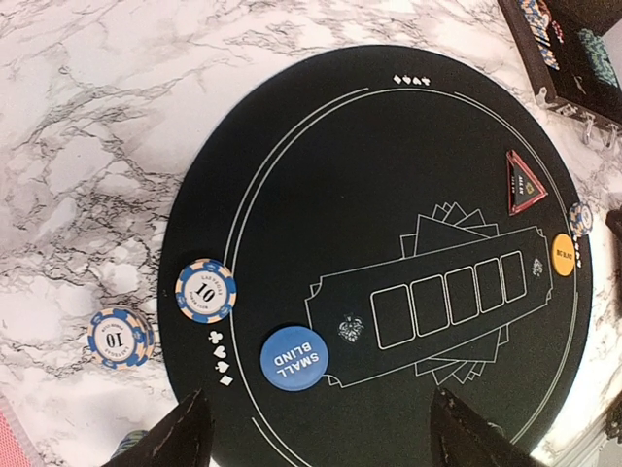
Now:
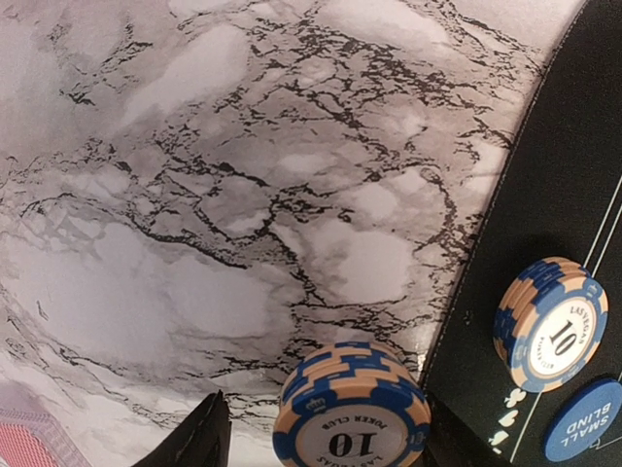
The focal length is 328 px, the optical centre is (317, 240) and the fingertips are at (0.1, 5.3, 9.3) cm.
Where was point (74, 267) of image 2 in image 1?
[21, 298]
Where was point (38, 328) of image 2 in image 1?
[2, 335]
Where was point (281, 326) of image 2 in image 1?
[98, 308]
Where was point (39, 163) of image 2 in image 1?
[5, 255]
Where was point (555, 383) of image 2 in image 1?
[215, 317]
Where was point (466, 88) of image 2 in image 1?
[147, 202]
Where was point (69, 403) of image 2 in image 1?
[15, 380]
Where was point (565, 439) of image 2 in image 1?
[280, 370]
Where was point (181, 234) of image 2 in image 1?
[61, 276]
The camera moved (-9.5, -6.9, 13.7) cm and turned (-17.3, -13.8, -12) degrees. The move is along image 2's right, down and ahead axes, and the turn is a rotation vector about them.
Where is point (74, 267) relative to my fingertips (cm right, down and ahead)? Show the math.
In image 1: (21, 298)
Lens distortion: large, but it has little effect on this depth
Without the rotation = (21, 298) rotated by (17.3, 13.8, 12) degrees = (142, 151)
Shift in y = 151 - 267 = -116 px
Pixels from centre = 151 - 240 = -89 px
Depth = (focal length * move down - pixels from centre * move ahead) / shift = (328 * (-6.9) - (-89) * 13.7) / (-116) = (-2263.2 - (-1219.3)) / (-116) = -1043.9 / (-116) = 9.0 cm
Right of the camera ~ -8.2 cm
Down from the camera ~ 0.9 cm
Offset = (right, down, depth) - fingertips = (-8.2, 0.9, 9.0) - (0.1, 5.3, 9.3) = (-8.3, -4.4, -0.3) cm
Between the fingers? no
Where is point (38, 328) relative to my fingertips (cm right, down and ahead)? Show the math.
In image 1: (2, 335)
Lens distortion: large, but it has little effect on this depth
Without the rotation = (2, 335) rotated by (17.3, 13.8, 12) degrees = (129, 179)
Shift in y = 179 - 328 = -149 px
Pixels from centre = 179 - 240 = -61 px
Depth = (focal length * move down - pixels from centre * move ahead) / shift = (328 * (-6.9) - (-61) * 13.7) / (-149) = (-2263.2 - (-835.7)) / (-149) = -1427.5 / (-149) = 9.6 cm
Right of the camera ~ -11.3 cm
Down from the camera ~ 3.5 cm
Offset = (right, down, depth) - fingertips = (-11.3, 3.5, 9.6) - (0.1, 5.3, 9.3) = (-11.4, -1.8, 0.3) cm
Between the fingers? no
